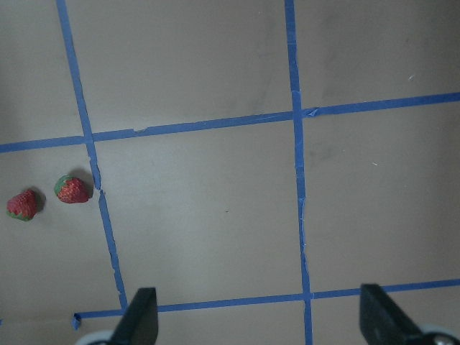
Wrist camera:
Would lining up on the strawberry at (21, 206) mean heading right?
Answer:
No
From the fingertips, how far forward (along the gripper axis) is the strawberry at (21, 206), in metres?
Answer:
0.220
